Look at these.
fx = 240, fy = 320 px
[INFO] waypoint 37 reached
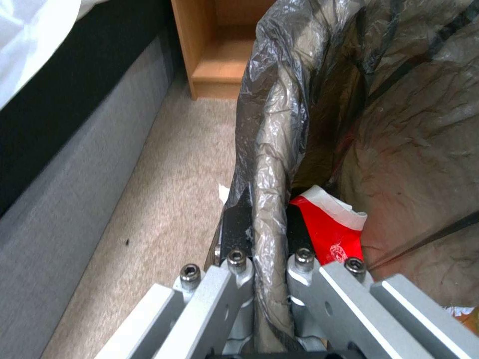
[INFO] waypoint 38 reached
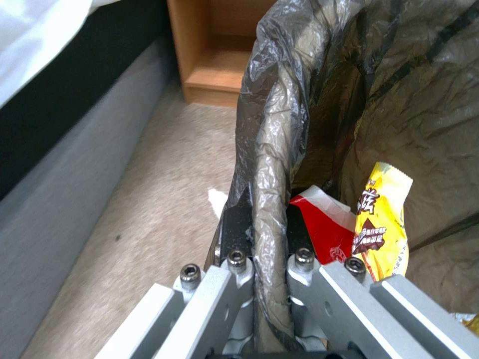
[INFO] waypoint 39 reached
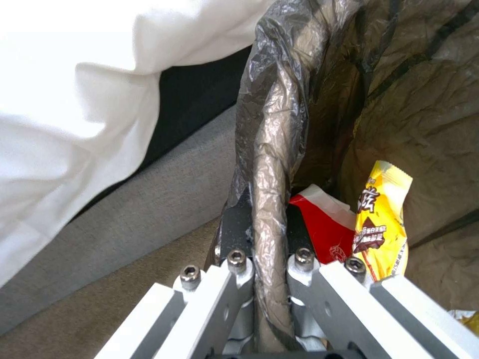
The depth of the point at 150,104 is 0.258 m.
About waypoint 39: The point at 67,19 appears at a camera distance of 0.182 m.
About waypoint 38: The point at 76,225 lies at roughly 0.514 m from the camera.
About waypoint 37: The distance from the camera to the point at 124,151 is 0.606 m.
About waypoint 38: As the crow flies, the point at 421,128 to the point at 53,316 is 0.617 m.
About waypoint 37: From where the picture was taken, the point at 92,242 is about 0.525 m away.
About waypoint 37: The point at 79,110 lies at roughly 0.457 m from the camera.
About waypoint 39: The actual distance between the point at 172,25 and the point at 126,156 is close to 0.116 m.
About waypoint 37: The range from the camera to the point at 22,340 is 0.397 m.
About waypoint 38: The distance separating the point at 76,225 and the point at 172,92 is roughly 0.462 m.
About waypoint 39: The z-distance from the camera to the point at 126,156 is 0.270 m.
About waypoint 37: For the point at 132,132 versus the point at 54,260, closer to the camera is the point at 54,260.
